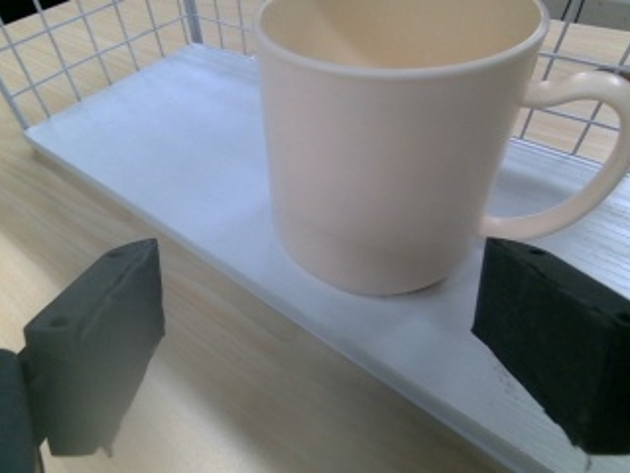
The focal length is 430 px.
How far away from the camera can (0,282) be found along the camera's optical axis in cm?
20.0

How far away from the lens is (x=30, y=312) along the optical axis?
187mm

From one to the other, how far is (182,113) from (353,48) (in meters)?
0.140

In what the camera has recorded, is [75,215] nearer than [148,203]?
No

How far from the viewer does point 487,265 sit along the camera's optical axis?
100 millimetres

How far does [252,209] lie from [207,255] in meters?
0.032

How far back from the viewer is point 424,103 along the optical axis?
107 millimetres

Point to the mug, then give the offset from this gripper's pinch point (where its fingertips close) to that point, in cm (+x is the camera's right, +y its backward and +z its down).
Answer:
(388, 138), offset (1.9, -0.2, -3.2)

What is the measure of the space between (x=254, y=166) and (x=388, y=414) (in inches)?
5.41

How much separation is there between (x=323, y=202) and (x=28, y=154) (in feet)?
0.781

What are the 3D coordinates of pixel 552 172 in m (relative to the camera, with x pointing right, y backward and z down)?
(0.114, -0.214, -0.031)

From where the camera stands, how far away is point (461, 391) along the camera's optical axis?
14.1 centimetres

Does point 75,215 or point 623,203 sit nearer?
point 623,203

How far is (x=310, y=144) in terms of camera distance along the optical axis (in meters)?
0.125

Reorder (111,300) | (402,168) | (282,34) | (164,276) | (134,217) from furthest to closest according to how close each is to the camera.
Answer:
(134,217)
(164,276)
(282,34)
(402,168)
(111,300)

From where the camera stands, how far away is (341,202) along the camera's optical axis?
0.443ft

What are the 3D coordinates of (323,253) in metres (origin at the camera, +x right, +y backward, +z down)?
(0.003, -0.158, 0.006)

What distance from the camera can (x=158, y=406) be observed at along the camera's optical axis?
156 millimetres
